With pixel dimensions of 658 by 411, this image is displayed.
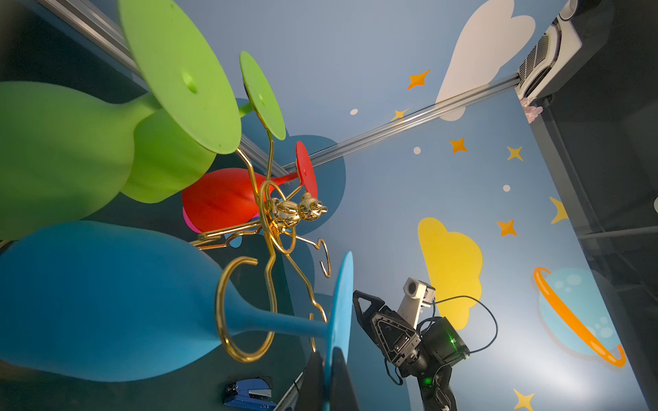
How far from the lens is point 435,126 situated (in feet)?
2.690

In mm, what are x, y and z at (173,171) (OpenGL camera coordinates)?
(-152, 53, -233)

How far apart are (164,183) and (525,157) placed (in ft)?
3.187

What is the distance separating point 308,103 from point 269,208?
530 mm

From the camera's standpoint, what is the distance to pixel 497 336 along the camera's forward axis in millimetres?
722

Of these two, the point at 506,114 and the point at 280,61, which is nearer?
the point at 280,61

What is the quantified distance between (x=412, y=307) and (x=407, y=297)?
0.018 metres

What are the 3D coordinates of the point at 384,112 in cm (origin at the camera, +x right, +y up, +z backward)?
(20.3, 35.9, -77.1)

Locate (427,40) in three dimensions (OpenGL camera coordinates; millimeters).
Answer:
(241, 408, -537)

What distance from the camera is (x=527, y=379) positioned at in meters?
0.693

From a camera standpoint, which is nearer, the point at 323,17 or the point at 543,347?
the point at 323,17

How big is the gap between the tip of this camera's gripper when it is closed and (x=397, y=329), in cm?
33.5

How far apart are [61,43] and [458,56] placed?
797mm

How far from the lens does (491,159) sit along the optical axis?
767 mm

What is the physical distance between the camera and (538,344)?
2.276 feet

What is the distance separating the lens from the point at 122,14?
0.088m

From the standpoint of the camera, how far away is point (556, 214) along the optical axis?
71.1cm

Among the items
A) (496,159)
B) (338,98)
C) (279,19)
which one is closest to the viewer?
(279,19)

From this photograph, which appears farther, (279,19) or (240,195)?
(279,19)

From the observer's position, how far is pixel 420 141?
83.0 centimetres

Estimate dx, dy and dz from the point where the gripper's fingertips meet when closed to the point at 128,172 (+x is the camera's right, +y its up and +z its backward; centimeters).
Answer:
(-14.2, 9.0, -7.5)

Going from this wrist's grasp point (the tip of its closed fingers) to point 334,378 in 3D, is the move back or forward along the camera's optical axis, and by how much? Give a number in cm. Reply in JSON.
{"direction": "back", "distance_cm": 1.9}

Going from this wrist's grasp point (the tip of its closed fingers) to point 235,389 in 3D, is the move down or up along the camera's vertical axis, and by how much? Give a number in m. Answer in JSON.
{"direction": "down", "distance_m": 0.255}

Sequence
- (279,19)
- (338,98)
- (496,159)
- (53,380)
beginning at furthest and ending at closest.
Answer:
(496,159), (338,98), (279,19), (53,380)

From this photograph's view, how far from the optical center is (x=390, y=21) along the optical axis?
1.554ft

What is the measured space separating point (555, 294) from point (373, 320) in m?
0.687

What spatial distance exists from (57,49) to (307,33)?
38.4cm
